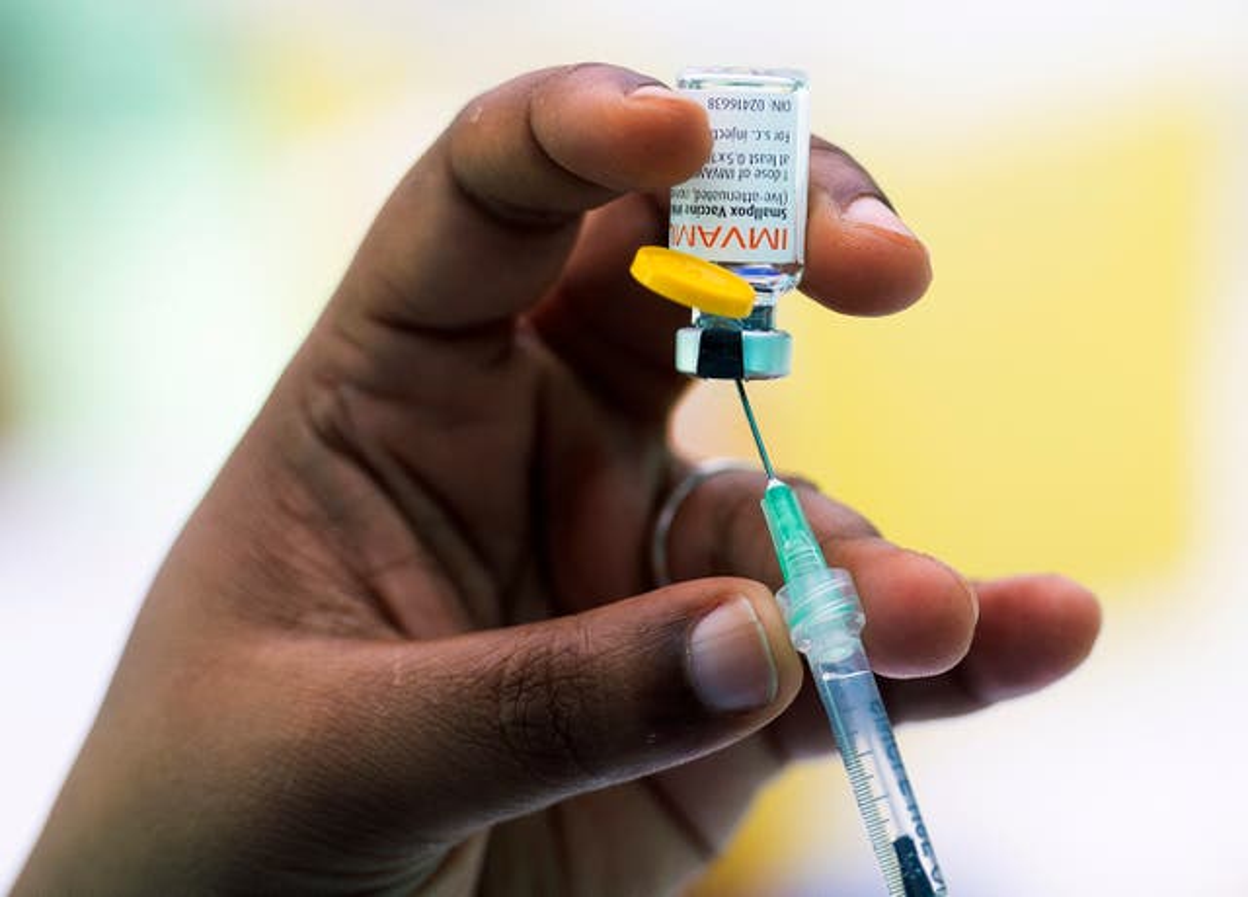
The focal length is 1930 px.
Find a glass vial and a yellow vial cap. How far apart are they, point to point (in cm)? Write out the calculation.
Glass vial: at (743, 213), depth: about 22.7 cm
Yellow vial cap: at (693, 281), depth: about 22.0 cm
Difference across the image: about 1.1 cm
Depth difference = 22.7 - 22.0 = 0.7 cm
Straight-line distance = sqrt(difference across the image^2 + depth difference^2) = sqrt(1.1^2 + 0.7^2) = 1.3 cm
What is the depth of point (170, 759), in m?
0.243
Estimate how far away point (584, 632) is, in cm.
21.8
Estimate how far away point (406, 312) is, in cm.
28.4
